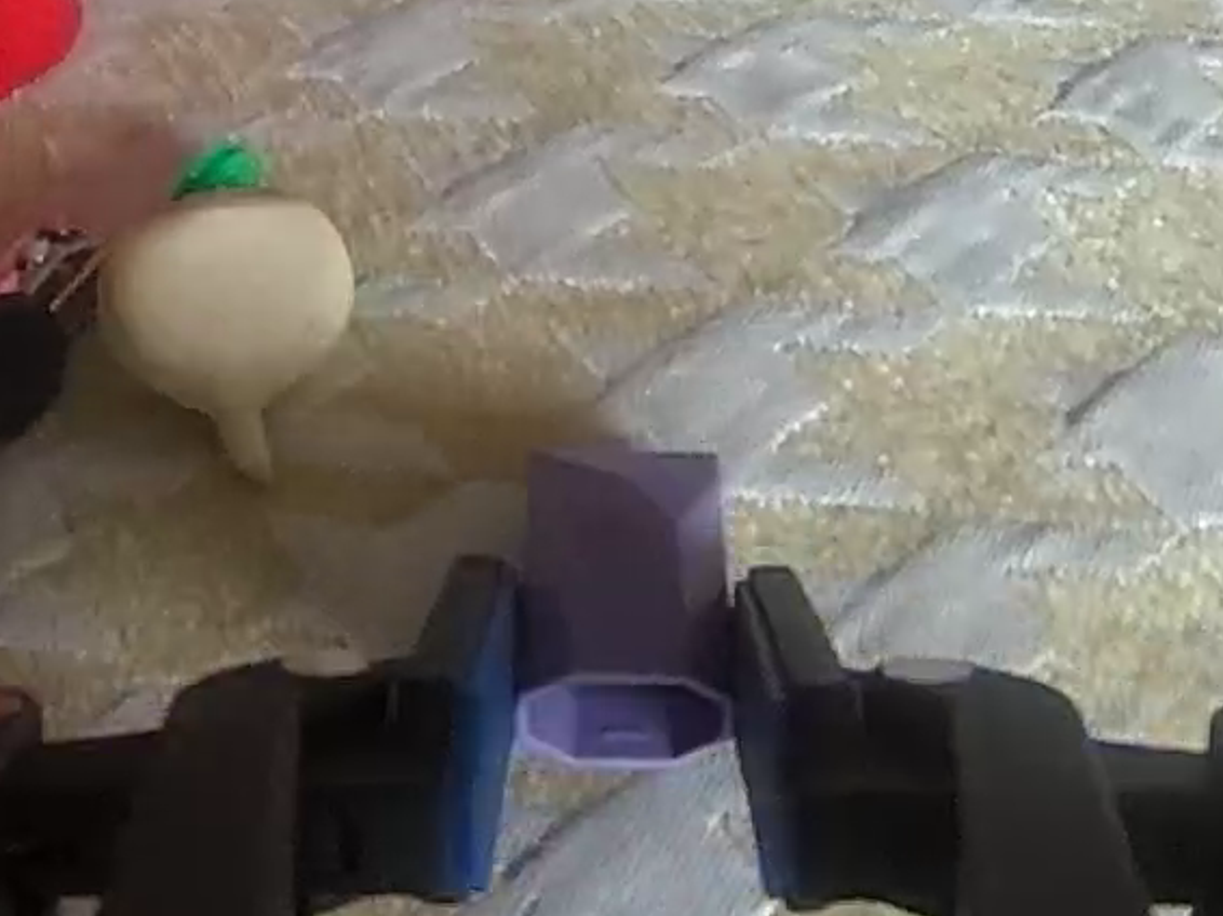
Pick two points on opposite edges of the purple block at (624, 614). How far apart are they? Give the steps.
Real size ≈ 3.0 cm
Endpoints: (624, 446), (624, 765)
Apparent size = 765 - 446 = 319 px
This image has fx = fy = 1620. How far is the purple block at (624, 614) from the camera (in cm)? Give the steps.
Depth = focal length · real size / apparent size = 1620 · 3.0 / 319 = 15.2 cm
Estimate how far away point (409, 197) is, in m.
0.229
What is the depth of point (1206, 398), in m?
0.199
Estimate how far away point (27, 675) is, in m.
0.170
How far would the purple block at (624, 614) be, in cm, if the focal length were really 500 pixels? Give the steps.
Depth = focal length · real size / apparent size = 500 · 3.0 / 319 = 4.7 cm
